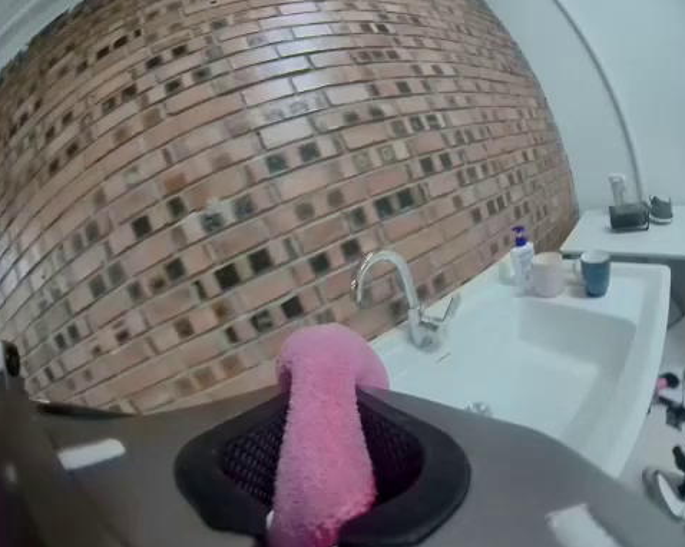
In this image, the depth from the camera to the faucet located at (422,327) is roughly 460 millimetres.
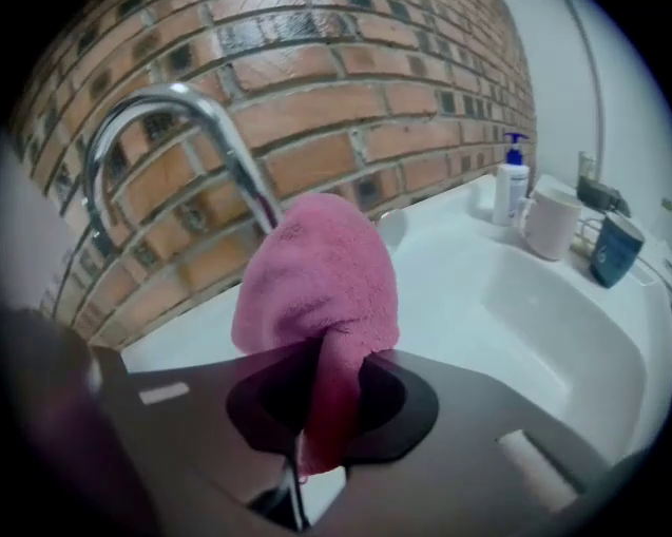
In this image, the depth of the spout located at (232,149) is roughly 82 millimetres.
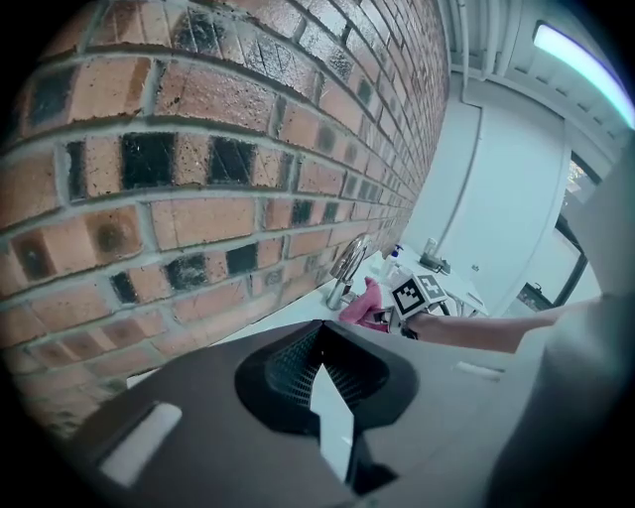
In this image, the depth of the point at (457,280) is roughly 977 millimetres.
